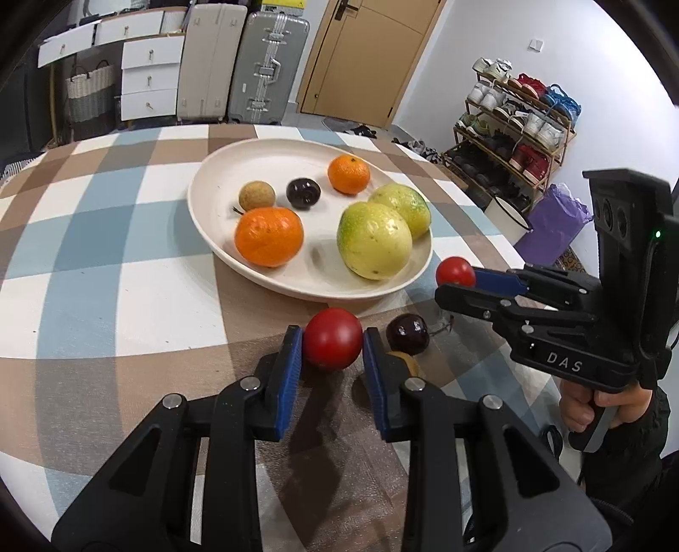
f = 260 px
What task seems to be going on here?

Small fruits are being picked up and moved with hand-held grippers.

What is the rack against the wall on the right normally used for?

Storing shoes

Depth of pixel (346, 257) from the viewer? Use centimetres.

20.4 centimetres

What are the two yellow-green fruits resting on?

The two yellow-green fruits are on the plate.

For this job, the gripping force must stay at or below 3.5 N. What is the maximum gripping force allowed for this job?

The maximum gripping force allowed is 3.5 N.

